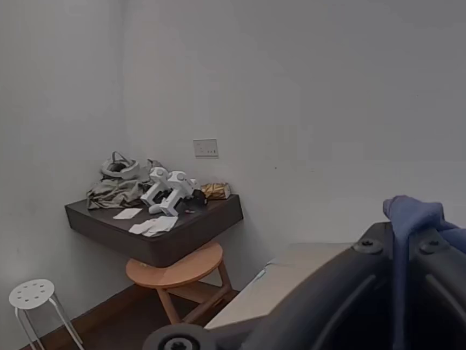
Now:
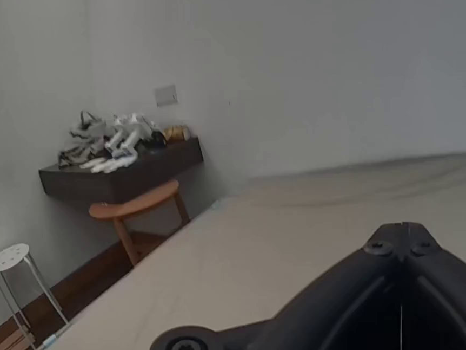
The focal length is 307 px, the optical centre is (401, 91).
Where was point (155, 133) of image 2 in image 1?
[196, 192]
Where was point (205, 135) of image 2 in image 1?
[246, 194]
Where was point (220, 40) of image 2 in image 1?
[268, 102]
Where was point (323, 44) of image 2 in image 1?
[379, 120]
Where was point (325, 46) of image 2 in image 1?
[382, 123]
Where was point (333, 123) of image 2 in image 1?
[385, 200]
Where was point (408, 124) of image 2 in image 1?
[461, 205]
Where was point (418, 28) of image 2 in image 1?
out of view
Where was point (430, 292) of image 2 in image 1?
on the gripper
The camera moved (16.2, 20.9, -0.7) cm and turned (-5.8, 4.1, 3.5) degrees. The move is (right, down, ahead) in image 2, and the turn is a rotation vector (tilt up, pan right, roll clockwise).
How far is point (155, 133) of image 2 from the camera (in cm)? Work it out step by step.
Same point in image 1: (196, 192)
Lens distortion: too large to triangulate
Estimated depth ≈ 114.6 cm
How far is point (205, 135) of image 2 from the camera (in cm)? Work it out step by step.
Same point in image 1: (246, 194)
Lens distortion: too large to triangulate
Estimated depth ≈ 138.5 cm
